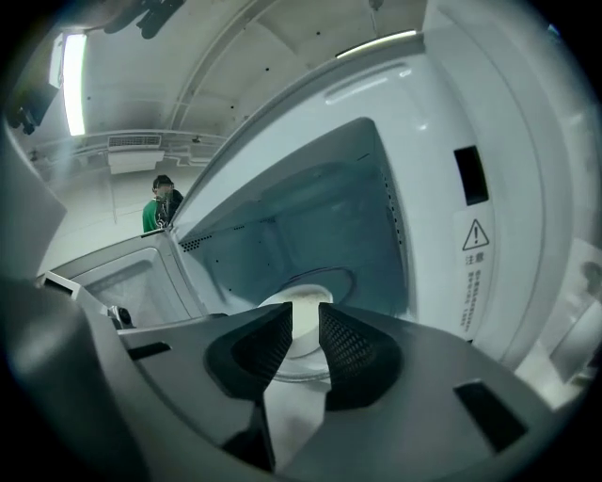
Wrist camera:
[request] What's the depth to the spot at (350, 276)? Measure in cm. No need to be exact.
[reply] Around 27cm.
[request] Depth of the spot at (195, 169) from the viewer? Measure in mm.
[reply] Around 2460mm.
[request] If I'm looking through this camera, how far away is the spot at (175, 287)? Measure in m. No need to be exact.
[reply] Around 0.17m.
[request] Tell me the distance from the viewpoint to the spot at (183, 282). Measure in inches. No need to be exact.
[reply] Around 7in.
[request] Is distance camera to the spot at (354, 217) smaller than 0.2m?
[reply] No.
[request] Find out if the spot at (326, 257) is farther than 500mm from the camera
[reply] No.
